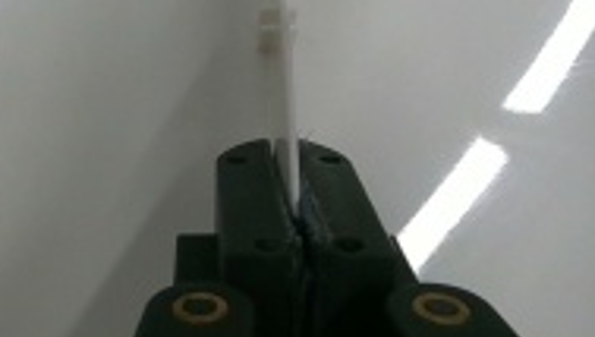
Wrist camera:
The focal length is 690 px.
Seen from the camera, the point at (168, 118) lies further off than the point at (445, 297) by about 0.09 m.
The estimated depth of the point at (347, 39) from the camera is 0.17 m.
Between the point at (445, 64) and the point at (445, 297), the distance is 0.11 m.
